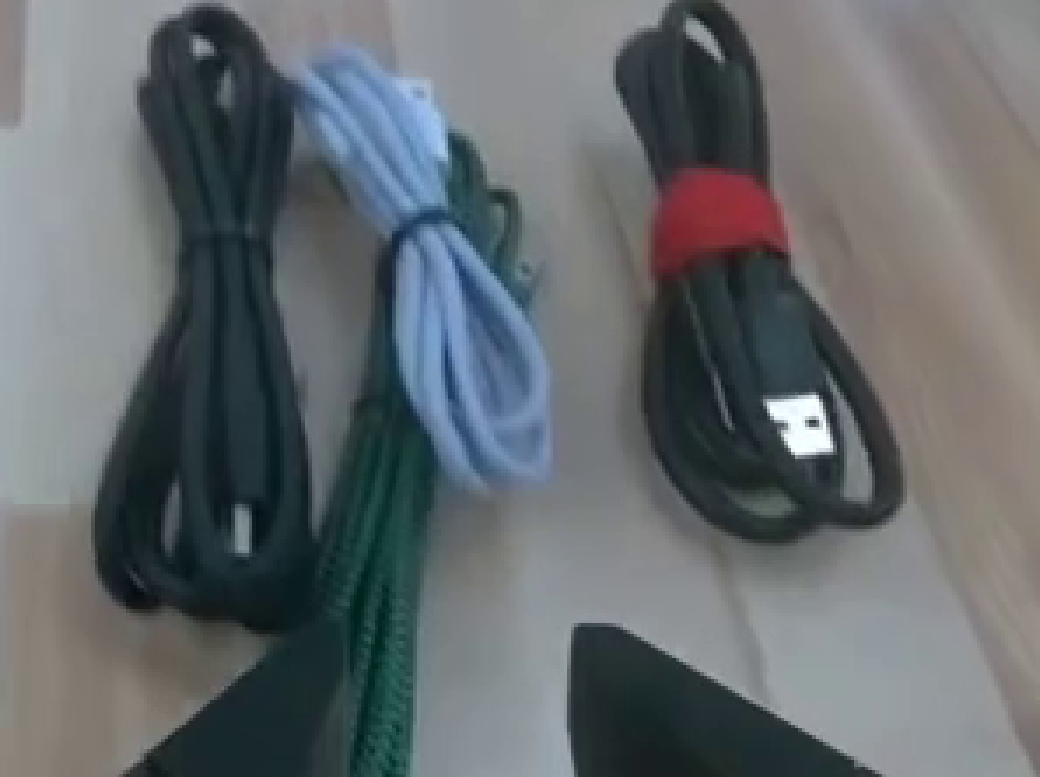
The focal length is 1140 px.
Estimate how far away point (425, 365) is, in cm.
19.4
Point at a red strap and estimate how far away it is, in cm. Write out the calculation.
Location: (719, 218)
Edge pixels: (651, 228), (774, 203)
Apparent span = sqrt((774 - 651)**2 + (228 - 203)**2) = 126 px
Actual span ~ 2.5 cm
Distance from the camera = focal length * actual span / apparent span = 1140 * 2.5 / 126 = 22.6 cm
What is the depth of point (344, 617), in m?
0.184
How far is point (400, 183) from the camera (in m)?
0.220
